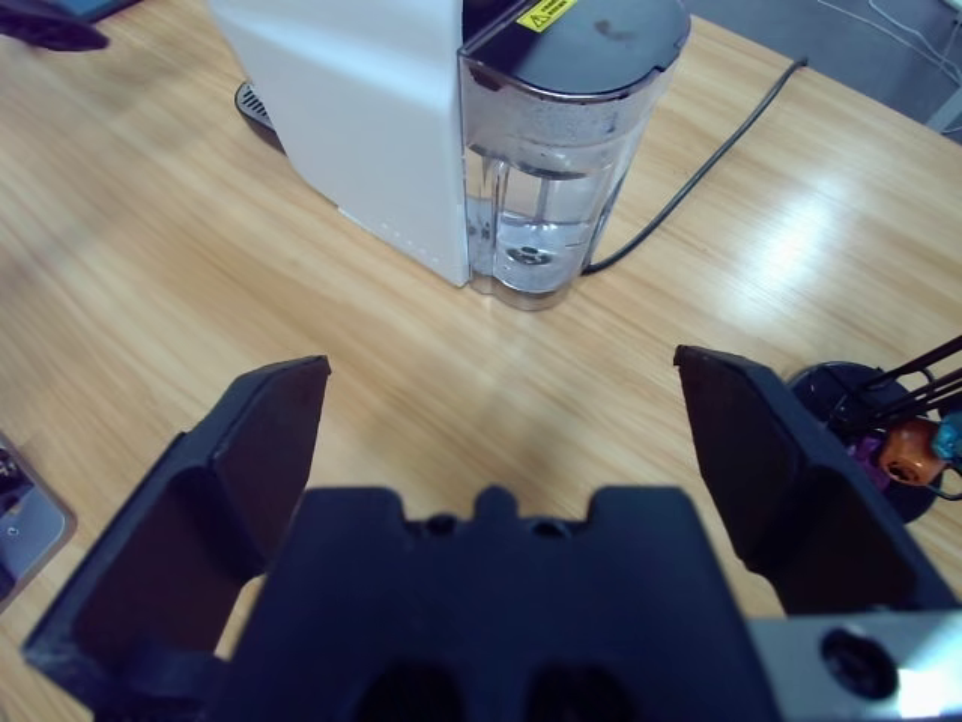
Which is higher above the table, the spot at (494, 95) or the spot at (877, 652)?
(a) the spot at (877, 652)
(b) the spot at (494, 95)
a
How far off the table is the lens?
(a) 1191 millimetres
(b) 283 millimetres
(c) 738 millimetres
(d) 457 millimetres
b
